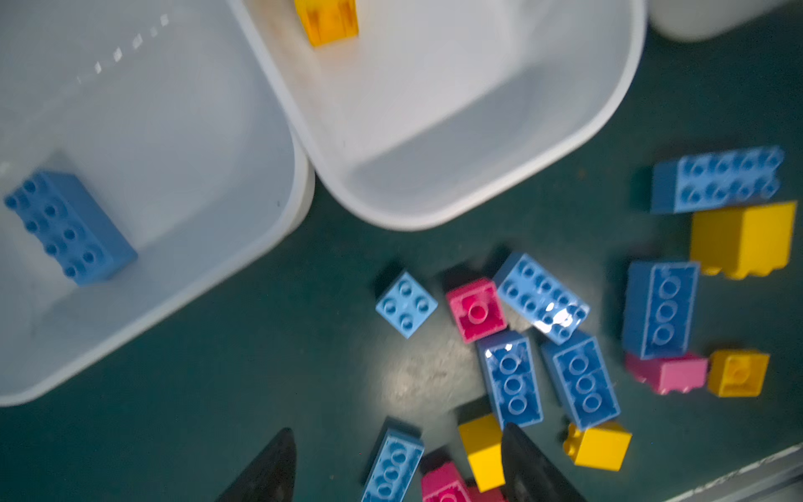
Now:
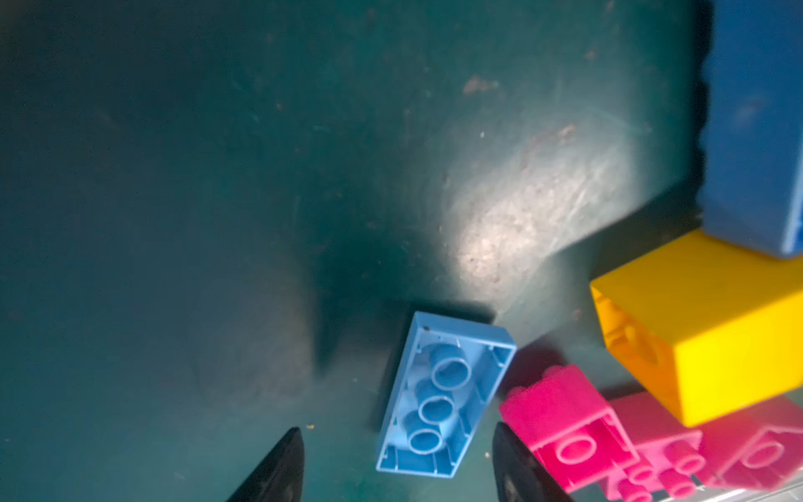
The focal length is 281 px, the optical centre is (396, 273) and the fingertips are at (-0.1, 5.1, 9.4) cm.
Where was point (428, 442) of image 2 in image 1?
[386, 492]
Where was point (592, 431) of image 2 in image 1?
[452, 491]
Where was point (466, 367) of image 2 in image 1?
[405, 456]
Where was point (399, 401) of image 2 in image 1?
[375, 469]
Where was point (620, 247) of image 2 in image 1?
[468, 414]
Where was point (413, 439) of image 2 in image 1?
[379, 490]
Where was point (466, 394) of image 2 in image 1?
[405, 469]
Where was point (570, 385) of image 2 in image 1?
[449, 470]
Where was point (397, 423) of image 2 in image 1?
[373, 481]
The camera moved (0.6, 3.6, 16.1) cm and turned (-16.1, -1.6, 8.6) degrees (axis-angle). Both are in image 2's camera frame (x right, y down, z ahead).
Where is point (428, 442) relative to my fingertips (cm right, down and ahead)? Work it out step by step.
Same point in image 1: (386, 492)
Lens distortion: small, but non-square pixels can throw off triangulation
Estimated depth ≈ 10.8 cm
Right of the camera ≈ 1.2 cm
Down from the camera ≈ 6.0 cm
Offset = (right, down, depth) - fingertips = (1.2, 6.0, 10.8) - (-0.1, 5.1, 9.4) = (1.3, 0.9, 1.4) cm
Between the fingers? maybe
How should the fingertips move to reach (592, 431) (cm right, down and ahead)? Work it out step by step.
Same point in image 1: (452, 491)
Lens distortion: small
Corrected for the turn = (452, 491) rotated by (16.1, 1.6, -8.6) degrees = (474, 377)
Shift in x = 474 - 592 = -118 px
Pixels from centre = 474 - 396 = 78 px
Depth = (focal length × move right - pixels from centre × move ahead) / shift = (281 × 0.6 - 78 × 16.1) / (-118) = (168.6 - 1255.8) / (-118) = -1087.2 / (-118) = 9.2 cm
Right of the camera ≈ 6.5 cm
Down from the camera ≈ 4.8 cm
Offset = (right, down, depth) - fingertips = (6.5, 4.8, 9.2) - (-0.1, 5.1, 9.4) = (6.6, -0.3, -0.2) cm
Between the fingers? no
